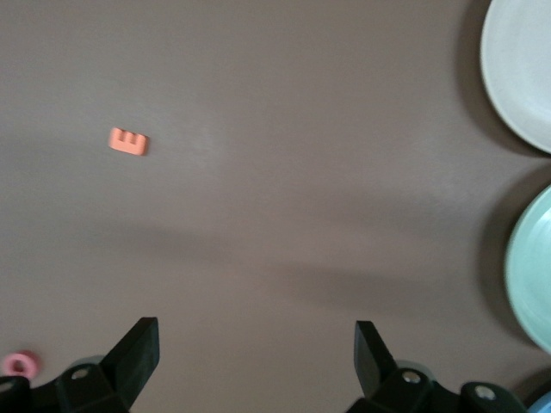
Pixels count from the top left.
Question: In gripper terms, how much left/right and up/down until the tool tip points at the blue plate at (529, 251) in centimeters?
Answer: 25.3 centimeters to the right, 0.8 centimeters up

Question: How far ahead of the fingertips is the blue plate at (529, 251), measured along the gripper's pointing direction in centimeters?
Answer: 15.8 centimeters

